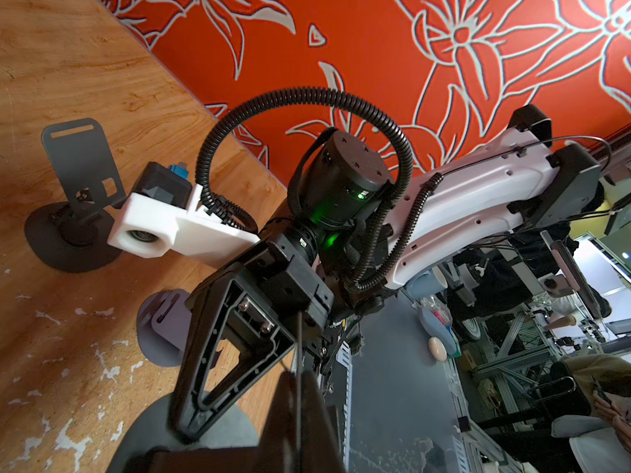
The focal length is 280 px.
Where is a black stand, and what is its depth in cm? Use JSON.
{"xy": [66, 229], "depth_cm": 29.6}
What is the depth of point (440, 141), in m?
0.641
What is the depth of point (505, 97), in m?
0.571
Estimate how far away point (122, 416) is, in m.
0.253
